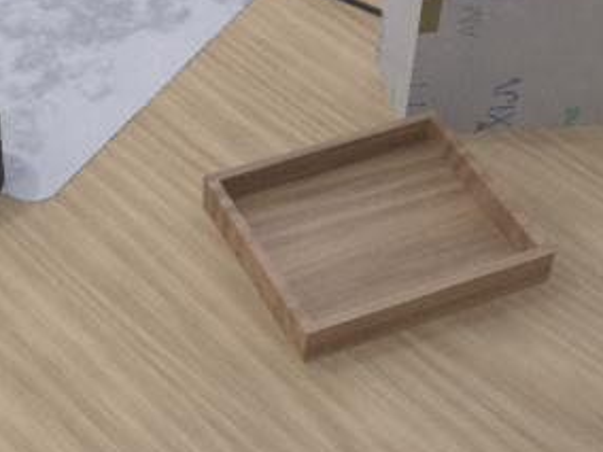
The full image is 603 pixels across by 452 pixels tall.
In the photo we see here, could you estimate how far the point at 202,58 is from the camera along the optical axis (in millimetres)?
809

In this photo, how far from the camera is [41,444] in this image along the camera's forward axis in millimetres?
628

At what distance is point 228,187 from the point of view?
724 mm

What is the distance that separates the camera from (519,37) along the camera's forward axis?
0.74 m

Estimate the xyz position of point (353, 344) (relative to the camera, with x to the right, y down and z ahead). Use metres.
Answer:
(0.022, 0.051, 0.675)

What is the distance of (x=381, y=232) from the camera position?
72.2 centimetres

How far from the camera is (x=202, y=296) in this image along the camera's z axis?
691 mm

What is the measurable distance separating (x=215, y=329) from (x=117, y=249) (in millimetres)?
65

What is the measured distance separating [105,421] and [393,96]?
0.24m

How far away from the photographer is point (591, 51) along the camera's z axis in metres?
0.76

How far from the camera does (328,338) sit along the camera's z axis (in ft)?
2.18

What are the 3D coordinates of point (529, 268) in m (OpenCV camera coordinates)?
(0.100, 0.018, 0.698)
